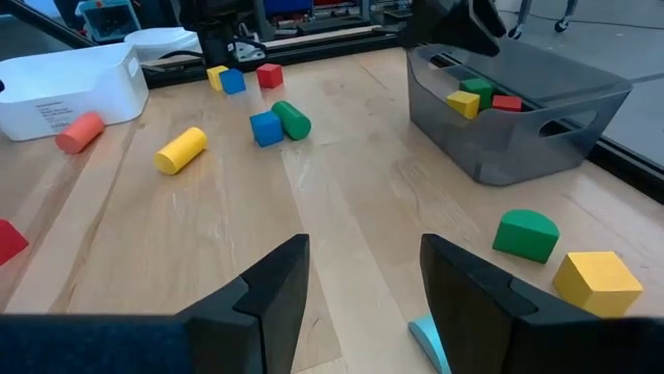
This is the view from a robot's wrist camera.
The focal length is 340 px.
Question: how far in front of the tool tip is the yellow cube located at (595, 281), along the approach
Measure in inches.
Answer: About 3.0 inches, forward only.

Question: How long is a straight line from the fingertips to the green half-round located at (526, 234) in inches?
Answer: About 7.4 inches straight-line.

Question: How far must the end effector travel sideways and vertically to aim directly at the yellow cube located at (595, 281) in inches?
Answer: Shift 5.9 inches to the right and 2.7 inches down.

